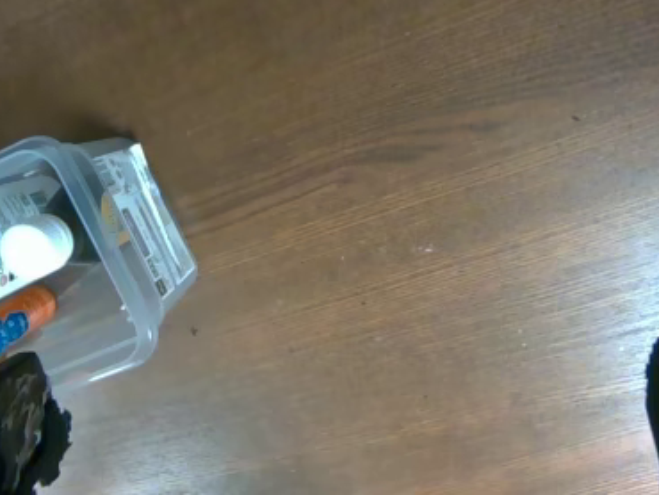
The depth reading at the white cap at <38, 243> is 29 cm.
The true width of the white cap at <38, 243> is 4 cm.
